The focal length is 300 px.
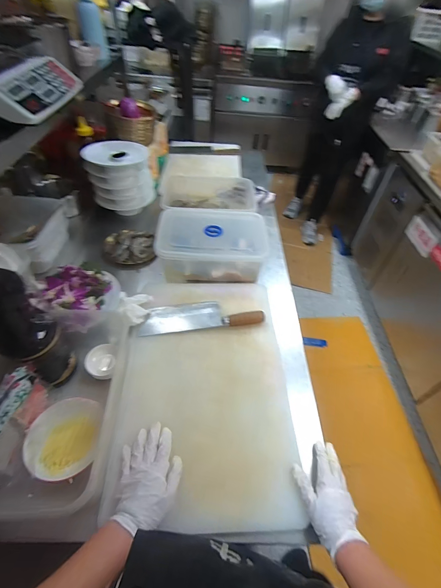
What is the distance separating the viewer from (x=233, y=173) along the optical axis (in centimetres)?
128.8

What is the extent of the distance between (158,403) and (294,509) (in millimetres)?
301

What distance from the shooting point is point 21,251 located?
2.110 feet

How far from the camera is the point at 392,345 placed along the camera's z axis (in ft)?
5.13

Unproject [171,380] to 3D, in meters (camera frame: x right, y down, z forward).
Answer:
(-0.103, 0.182, 0.625)

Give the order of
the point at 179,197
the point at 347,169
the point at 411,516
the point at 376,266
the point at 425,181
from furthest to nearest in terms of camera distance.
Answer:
the point at 347,169
the point at 376,266
the point at 425,181
the point at 411,516
the point at 179,197

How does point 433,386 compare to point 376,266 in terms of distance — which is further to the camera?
point 376,266

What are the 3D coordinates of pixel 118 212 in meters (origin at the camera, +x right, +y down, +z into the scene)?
(-0.341, -0.273, 0.991)

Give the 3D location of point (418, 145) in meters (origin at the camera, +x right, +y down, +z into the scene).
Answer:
(1.152, -0.862, 1.717)

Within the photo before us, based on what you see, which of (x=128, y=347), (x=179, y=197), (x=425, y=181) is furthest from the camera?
(x=425, y=181)

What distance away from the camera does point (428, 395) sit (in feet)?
4.27

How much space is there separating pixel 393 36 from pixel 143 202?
174.1 cm

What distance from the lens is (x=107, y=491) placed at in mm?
483

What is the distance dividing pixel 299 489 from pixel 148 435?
27.7cm

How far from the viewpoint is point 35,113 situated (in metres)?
0.57

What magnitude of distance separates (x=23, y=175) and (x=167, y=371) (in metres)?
0.78

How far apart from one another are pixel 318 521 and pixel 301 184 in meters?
2.26

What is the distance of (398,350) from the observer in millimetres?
1532

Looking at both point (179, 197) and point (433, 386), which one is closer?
point (179, 197)

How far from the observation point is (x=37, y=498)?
0.50m

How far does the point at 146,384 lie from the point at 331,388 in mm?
1253

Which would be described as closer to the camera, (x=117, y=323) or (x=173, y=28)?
(x=117, y=323)

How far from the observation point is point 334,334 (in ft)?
5.42
